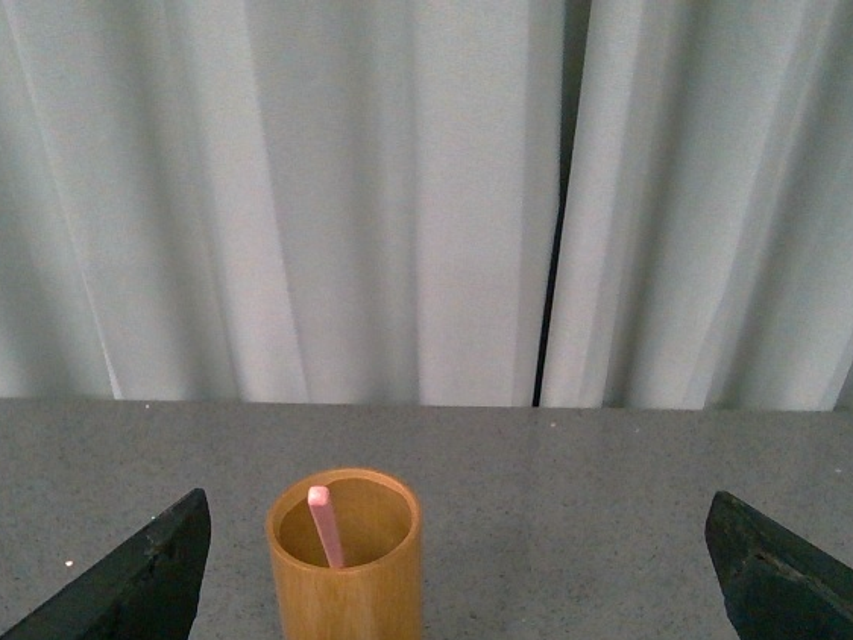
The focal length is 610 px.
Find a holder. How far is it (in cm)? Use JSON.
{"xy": [346, 608], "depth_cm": 29.3}
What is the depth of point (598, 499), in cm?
51.4
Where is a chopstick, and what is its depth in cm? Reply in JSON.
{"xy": [324, 528], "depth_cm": 24.0}
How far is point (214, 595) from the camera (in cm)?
43.1
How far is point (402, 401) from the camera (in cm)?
67.5
